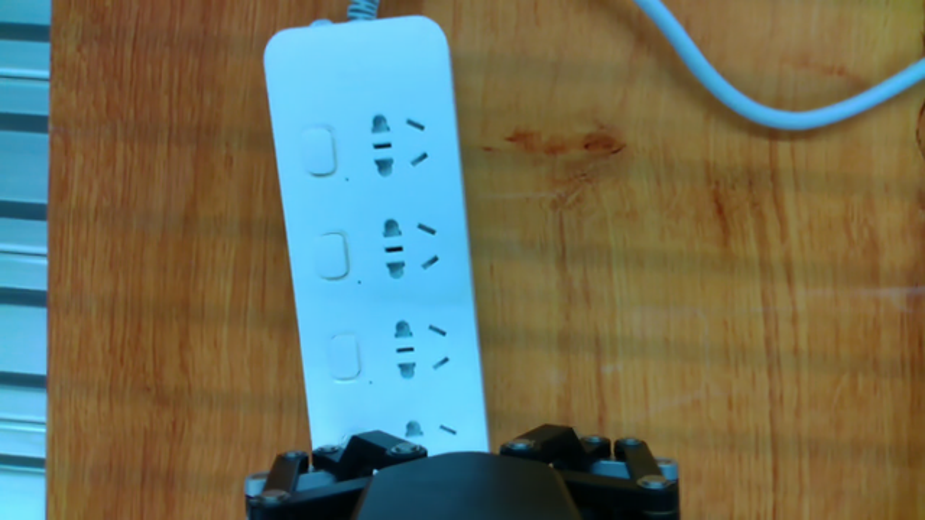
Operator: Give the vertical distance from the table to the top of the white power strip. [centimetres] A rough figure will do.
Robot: 3 centimeters
